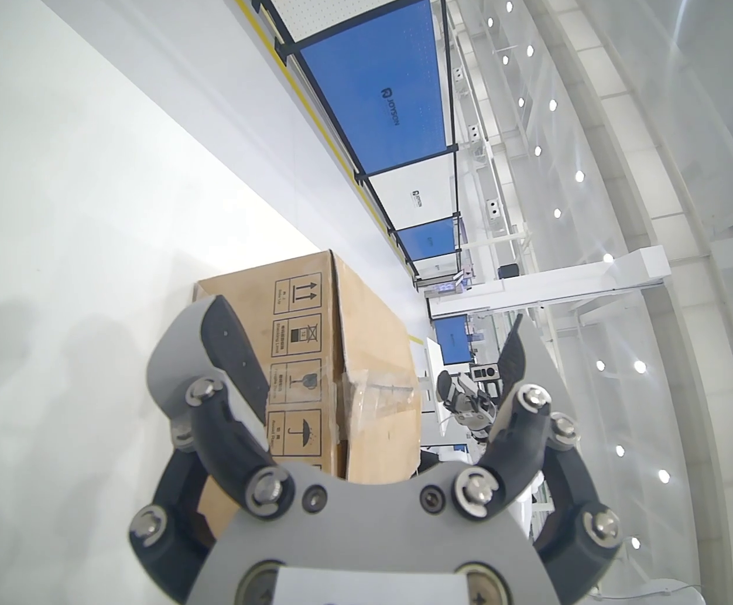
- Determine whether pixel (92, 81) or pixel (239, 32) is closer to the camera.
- Pixel (92, 81)
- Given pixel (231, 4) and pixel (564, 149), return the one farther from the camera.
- Pixel (564, 149)
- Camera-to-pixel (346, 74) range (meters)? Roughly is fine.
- Approx. 2.0 m
